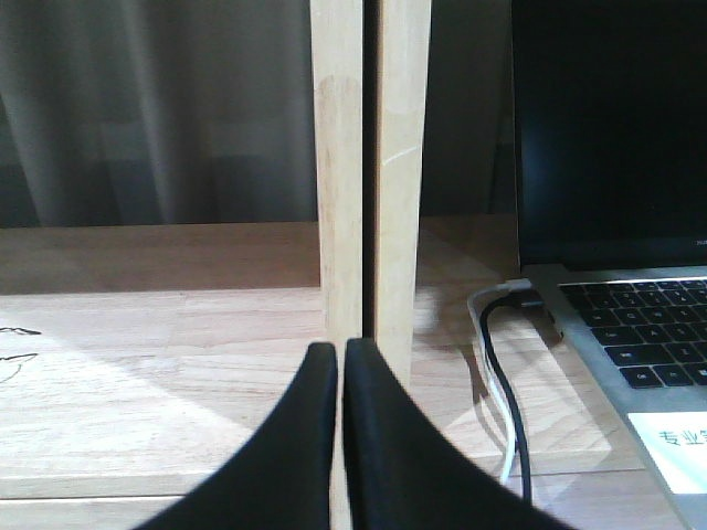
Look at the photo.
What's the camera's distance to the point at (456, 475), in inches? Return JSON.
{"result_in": 2.7}
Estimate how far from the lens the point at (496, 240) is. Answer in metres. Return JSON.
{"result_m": 0.514}
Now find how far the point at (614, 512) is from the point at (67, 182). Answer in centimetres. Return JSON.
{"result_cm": 58.8}
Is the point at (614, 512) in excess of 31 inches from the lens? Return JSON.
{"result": false}
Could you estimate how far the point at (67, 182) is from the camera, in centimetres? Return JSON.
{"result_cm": 60.9}
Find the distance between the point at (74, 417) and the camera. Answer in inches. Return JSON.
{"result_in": 12.6}
